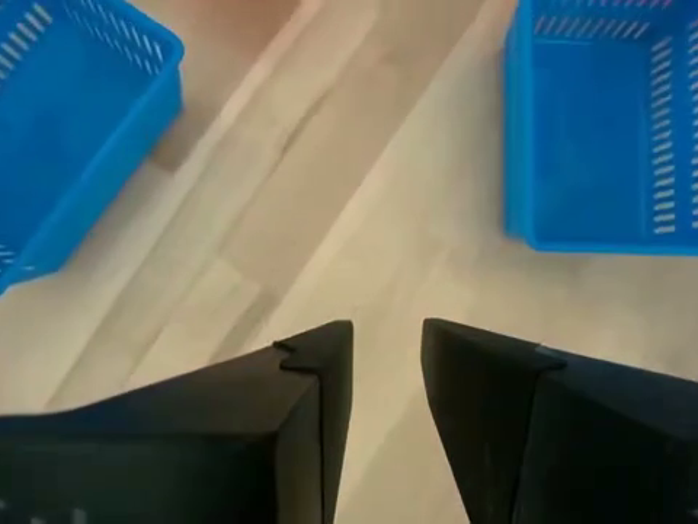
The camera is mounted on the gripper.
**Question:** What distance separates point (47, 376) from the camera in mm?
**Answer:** 264 millimetres.

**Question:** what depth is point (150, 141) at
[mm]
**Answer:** 271 millimetres.

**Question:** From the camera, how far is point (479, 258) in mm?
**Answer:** 289 millimetres.

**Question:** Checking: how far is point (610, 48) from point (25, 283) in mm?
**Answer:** 390 millimetres.

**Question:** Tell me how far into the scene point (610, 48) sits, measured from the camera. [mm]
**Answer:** 306 millimetres.

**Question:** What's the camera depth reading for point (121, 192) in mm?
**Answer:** 278 millimetres.

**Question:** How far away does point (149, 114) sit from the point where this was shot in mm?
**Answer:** 238 millimetres.

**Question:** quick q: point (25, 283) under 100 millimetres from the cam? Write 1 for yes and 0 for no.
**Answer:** 0

